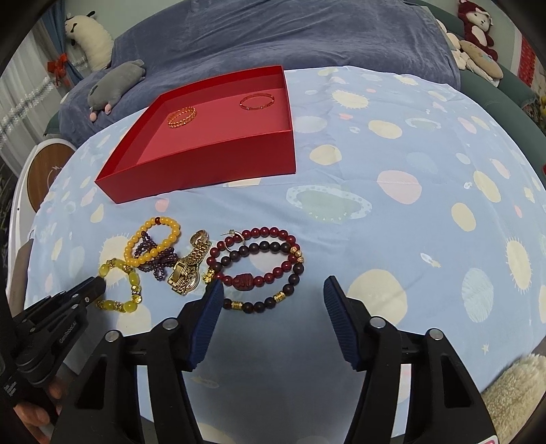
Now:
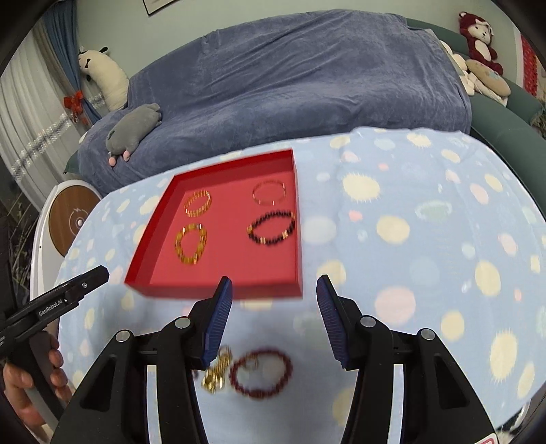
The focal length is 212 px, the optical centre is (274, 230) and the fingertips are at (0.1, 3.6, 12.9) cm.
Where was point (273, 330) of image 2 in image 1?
[264, 202]
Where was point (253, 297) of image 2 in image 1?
[239, 179]
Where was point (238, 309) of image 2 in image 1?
[221, 188]
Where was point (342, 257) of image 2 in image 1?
[335, 141]
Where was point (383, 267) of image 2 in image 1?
[379, 153]
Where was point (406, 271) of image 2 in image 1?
[403, 159]
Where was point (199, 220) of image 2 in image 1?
[183, 128]
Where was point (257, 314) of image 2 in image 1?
[244, 190]
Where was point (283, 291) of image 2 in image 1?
[273, 168]
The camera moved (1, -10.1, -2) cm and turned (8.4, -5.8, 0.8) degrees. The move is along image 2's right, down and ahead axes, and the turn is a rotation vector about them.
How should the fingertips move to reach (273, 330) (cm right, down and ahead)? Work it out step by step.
In image 1: (264, 202)
Lens distortion: too large to triangulate
Depth ≈ 20.7 cm
Right of the camera ≈ -0.1 cm
Down from the camera ≈ 10.7 cm
From the fingertips = (right, down, depth) - fingertips = (-0.1, 10.7, 20.7) - (0.1, 3.6, 12.9) = (-0.2, 7.1, 7.8) cm
Between the fingers? no
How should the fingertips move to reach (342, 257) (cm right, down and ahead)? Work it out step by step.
In image 1: (335, 141)
Lens distortion: too large to triangulate
Depth ≈ 24.4 cm
Right of the camera ≈ 8.2 cm
Down from the camera ≈ 3.2 cm
From the fingertips = (right, down, depth) - fingertips = (8.2, 3.2, 24.4) - (0.1, 3.6, 12.9) = (8.1, -0.4, 11.5) cm
Between the fingers? no
